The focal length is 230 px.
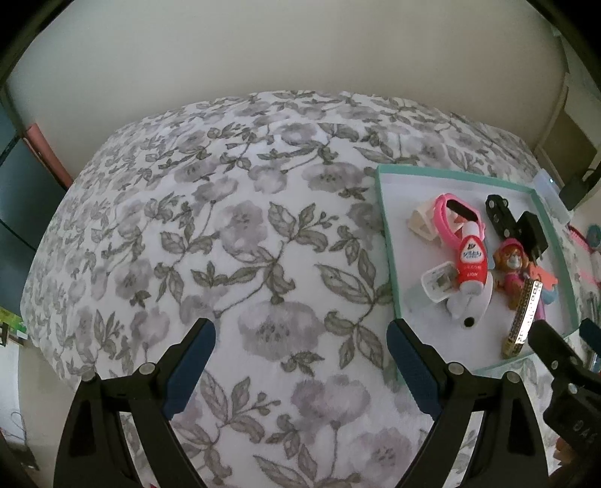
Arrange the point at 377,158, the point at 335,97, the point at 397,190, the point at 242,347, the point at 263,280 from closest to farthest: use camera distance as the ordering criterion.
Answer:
the point at 242,347
the point at 263,280
the point at 397,190
the point at 377,158
the point at 335,97

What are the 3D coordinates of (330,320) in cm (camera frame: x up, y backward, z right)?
(-5.6, -20.3, 2.8)

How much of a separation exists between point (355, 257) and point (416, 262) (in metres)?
0.064

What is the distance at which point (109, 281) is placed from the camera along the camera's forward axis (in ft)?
0.814

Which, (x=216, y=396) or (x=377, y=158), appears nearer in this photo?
(x=216, y=396)

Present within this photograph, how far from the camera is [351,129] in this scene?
1.006 ft

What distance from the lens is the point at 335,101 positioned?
0.377 meters

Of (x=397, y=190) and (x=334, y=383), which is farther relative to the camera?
(x=397, y=190)

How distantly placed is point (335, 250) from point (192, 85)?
23.68 inches

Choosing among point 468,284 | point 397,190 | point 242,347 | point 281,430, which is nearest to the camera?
point 468,284

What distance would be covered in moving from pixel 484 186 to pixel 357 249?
0.224 metres

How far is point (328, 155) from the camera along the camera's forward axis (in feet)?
0.983

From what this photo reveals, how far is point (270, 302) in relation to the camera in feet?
0.710

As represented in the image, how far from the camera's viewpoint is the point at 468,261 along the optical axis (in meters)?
0.147

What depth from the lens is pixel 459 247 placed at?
0.600 ft

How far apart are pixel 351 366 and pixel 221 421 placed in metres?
0.132

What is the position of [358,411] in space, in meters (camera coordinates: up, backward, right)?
(-0.132, -0.162, 0.051)

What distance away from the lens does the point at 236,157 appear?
0.315m

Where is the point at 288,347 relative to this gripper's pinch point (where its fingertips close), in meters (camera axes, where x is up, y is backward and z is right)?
(-0.045, -0.065, -0.009)

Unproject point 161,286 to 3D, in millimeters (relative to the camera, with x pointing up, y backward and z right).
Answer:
(-33, -236, -163)

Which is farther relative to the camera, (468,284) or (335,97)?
(335,97)

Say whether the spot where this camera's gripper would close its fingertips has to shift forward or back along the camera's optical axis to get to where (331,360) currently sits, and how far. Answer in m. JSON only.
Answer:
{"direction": "forward", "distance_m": 0.056}

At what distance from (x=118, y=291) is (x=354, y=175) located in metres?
0.353

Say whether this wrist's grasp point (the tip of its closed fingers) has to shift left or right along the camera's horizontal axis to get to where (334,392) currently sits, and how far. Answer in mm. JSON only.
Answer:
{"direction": "right", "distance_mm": 31}

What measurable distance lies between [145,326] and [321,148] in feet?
1.086

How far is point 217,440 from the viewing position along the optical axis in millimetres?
157

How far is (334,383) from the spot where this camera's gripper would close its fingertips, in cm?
9.2
